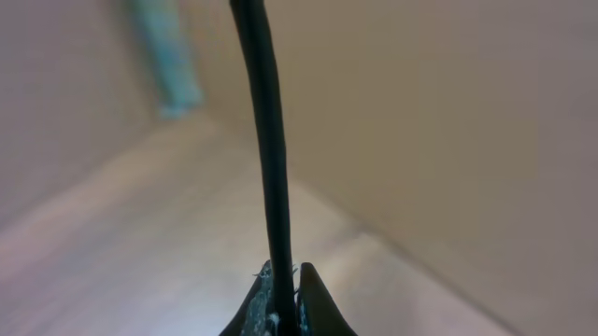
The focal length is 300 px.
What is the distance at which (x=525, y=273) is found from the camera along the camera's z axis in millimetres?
313

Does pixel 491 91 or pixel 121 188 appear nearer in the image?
pixel 491 91

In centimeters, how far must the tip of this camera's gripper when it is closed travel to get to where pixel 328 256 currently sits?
34.2

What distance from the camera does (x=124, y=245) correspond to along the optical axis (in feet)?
1.411

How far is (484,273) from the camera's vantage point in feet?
1.167

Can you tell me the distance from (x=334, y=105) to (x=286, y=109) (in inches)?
3.71

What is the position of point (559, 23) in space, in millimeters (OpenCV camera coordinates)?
(153, -83, 175)

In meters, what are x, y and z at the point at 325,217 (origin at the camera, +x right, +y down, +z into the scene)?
(0.044, 0.077, 0.458)

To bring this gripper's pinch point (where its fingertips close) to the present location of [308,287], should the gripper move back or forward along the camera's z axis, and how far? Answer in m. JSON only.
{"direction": "back", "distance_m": 0.020}

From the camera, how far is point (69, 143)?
0.440m

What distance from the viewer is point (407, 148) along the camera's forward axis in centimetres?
31.4

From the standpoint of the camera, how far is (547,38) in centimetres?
18.2

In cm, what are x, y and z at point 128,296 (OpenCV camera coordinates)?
(-21.8, 16.9, 39.0)

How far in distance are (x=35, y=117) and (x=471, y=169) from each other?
20.36 inches

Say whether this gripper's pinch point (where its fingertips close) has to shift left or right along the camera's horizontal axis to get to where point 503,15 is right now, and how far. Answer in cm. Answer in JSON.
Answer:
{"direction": "right", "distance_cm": 13.1}

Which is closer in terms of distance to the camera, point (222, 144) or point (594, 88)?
point (594, 88)

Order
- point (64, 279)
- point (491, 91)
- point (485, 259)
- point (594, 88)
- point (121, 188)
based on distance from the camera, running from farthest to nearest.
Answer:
point (121, 188), point (64, 279), point (485, 259), point (491, 91), point (594, 88)

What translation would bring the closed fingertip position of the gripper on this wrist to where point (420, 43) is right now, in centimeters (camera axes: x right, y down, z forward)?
(9.8, -13.1, 14.1)

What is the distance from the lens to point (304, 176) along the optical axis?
19.57 inches

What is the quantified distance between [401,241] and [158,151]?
1.398 ft

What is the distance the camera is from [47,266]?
0.413 metres

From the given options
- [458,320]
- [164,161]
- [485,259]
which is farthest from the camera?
[164,161]

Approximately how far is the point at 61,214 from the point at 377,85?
0.494 m

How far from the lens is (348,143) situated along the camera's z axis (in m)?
0.375

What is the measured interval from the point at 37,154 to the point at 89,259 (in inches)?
6.35

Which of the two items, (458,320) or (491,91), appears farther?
(458,320)

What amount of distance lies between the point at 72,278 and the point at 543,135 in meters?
0.544
